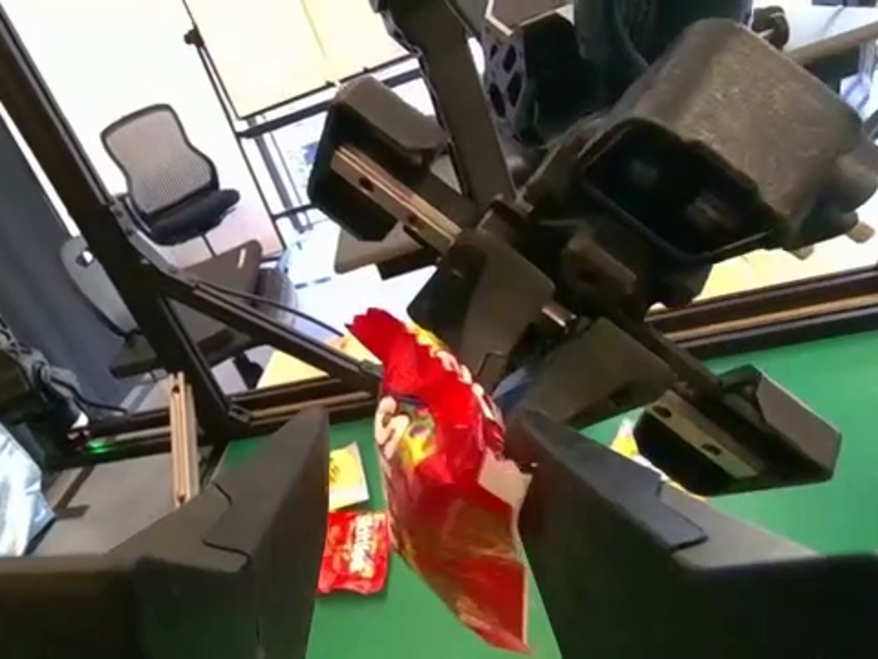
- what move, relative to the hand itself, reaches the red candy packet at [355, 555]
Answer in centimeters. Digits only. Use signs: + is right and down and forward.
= [-2.2, 28.5, 29.4]
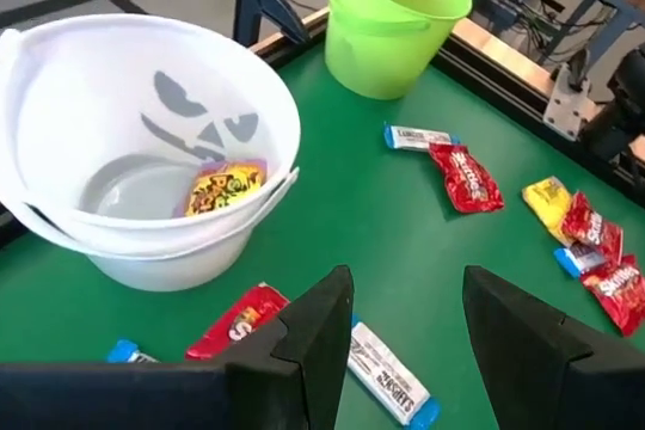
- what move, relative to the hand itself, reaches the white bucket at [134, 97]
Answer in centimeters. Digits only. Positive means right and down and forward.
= [-17.4, -4.4, 17.2]
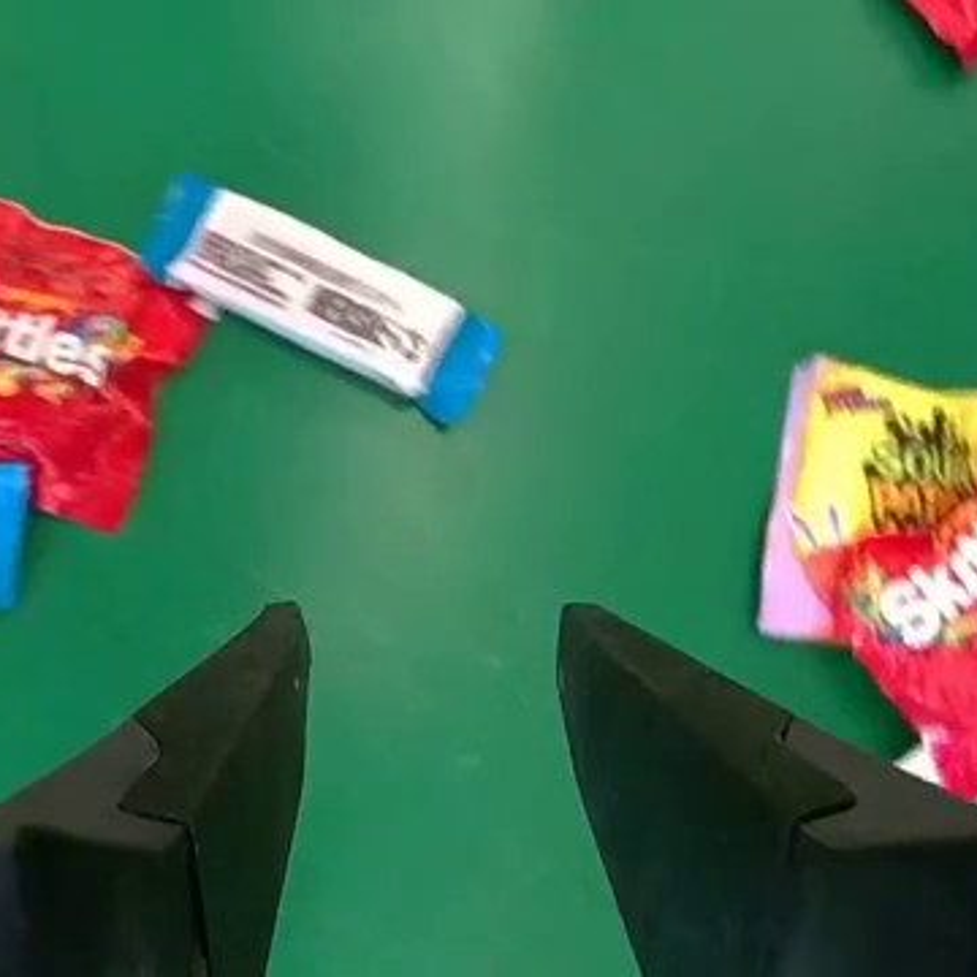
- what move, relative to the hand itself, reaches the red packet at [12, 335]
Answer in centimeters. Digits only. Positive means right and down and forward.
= [-9.6, -1.9, 11.6]
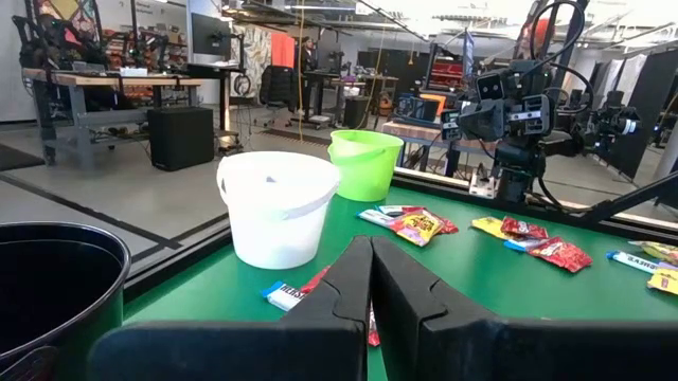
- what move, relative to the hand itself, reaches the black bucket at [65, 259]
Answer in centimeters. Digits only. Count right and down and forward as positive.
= [-21.2, 7.4, 11.8]
